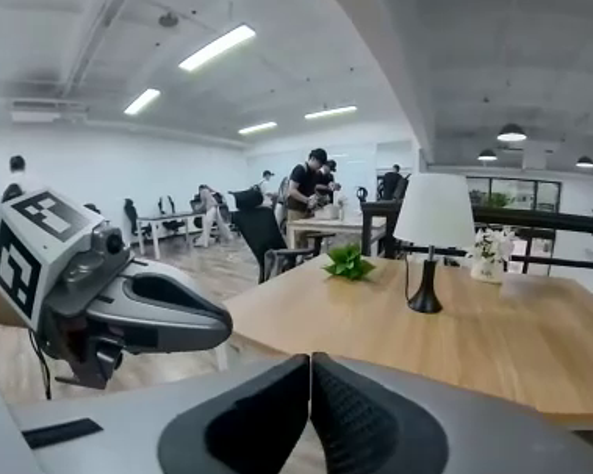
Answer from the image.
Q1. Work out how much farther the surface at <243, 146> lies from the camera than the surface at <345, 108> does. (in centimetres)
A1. 196 centimetres

